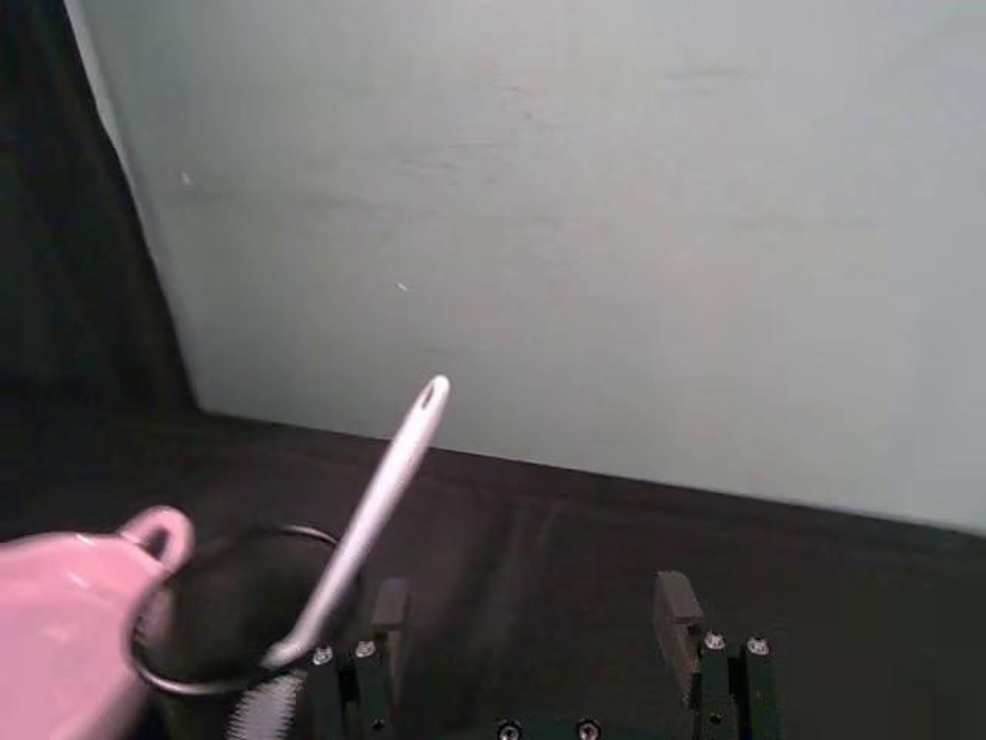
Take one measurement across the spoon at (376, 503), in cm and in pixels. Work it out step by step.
Real size ≈ 12.7 cm
Edge pixels: (280, 666), (449, 381)
Size in pixels = √((449 - 280)² + (666 - 381)²) = 331 px
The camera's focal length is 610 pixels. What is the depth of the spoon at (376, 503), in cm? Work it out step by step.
Depth = focal length · real size / size in pixels = 610 · 12.7 / 331 = 23.4 cm
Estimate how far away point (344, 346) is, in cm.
88.7
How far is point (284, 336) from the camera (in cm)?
91.6
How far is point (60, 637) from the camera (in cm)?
33.3
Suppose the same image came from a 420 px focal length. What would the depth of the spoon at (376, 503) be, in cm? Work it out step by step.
Depth = focal length · real size / size in pixels = 420 · 12.7 / 331 = 16.1 cm
